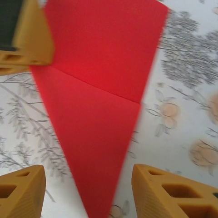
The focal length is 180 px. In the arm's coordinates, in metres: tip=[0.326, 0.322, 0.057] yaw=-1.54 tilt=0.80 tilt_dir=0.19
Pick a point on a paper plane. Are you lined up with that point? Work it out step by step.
Paper plane: at (96, 131)
Where the gripper would land, going straight down: (97, 172)
Error right in the picture: about 0.000 m
Error up in the picture: about 0.029 m
Picture right, in the arm's axes = (cos(yaw), sin(yaw)) = (cos(-1.54), sin(-1.54)) = (0.031, -1.000)
Picture up, in the arm's axes = (-sin(yaw), cos(yaw)) = (1.000, 0.031)
Move = error right * picture right + error up * picture up = 0.000 * (0.031, -1.000) + 0.029 * (1.000, 0.031) = (0.029, 0.001) m
New position = tip + move = (0.326, 0.322) + (0.029, 0.001) = (0.355, 0.323) m
Length of the move = sqrt(0.029^2 + 0.001^2) = 0.029 m
Lined up (within 0.02 m)? 0.029 >= 0.02, so no
